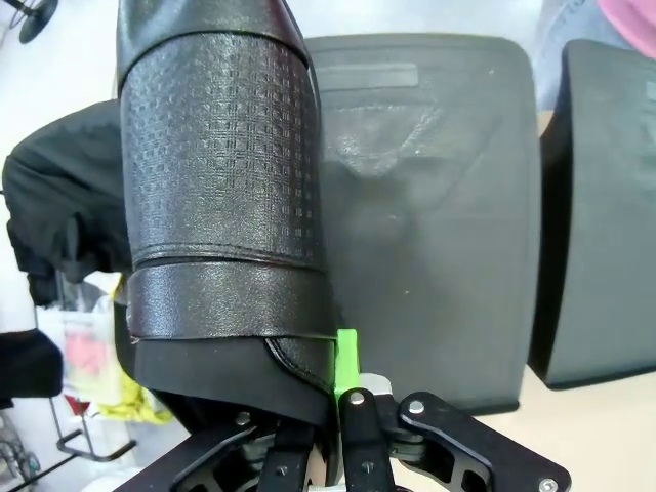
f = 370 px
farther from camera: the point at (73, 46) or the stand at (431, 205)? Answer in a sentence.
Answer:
Of the point at (73, 46) and the stand at (431, 205), the more distant from the viewpoint is the point at (73, 46).
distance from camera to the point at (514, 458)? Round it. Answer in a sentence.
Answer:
In camera coordinates, the point at (514, 458) has a depth of 0.08 m.
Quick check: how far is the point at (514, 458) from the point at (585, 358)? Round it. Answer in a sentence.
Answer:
Going straight from the point at (514, 458) to the point at (585, 358) covers 0.21 m.
